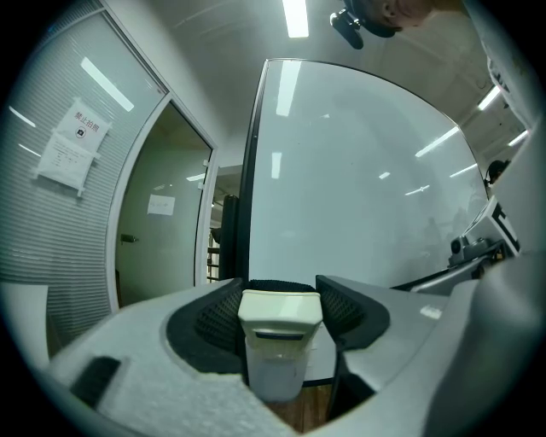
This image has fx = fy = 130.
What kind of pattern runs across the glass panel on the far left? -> It has fine horizontal stripes, like closed blinds.
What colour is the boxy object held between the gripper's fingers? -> It is a pale cream colour.
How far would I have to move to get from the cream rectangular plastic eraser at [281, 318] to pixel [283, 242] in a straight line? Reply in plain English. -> It comes to 11.8 cm.
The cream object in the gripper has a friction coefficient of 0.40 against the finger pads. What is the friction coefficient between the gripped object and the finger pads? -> The friction coefficient is 0.40.
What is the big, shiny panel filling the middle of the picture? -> A whiteboard
